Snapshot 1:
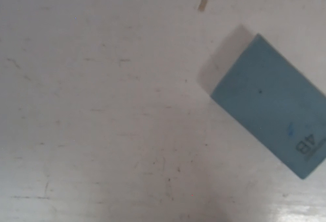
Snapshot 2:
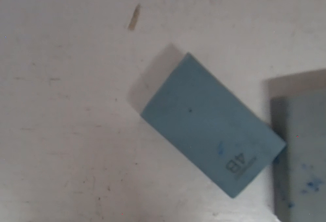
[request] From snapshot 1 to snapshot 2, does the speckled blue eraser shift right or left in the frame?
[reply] left
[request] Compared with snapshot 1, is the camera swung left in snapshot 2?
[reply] no
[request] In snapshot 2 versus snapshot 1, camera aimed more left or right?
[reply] right
